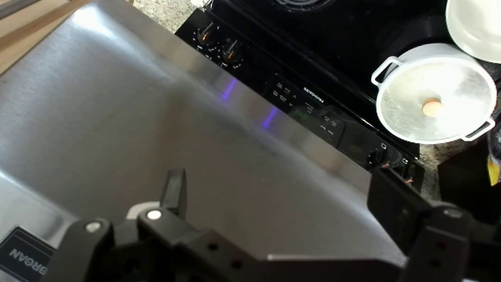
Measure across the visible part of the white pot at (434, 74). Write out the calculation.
Physical size ≈ 25.1 cm
Opposite edges: (430, 43), (438, 143)
Size in the image = √((438 - 430)² + (143 - 43)²) = 100 px
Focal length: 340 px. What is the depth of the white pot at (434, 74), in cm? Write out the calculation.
Distance = focal length × physical size / size in the image = 340 × 25.1 / 100 = 85.3 cm
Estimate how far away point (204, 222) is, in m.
0.261
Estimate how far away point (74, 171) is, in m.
0.262
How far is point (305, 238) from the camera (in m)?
0.252
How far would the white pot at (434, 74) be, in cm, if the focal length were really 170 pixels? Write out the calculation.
Distance = focal length × physical size / size in the image = 170 × 25.1 / 100 = 42.7 cm
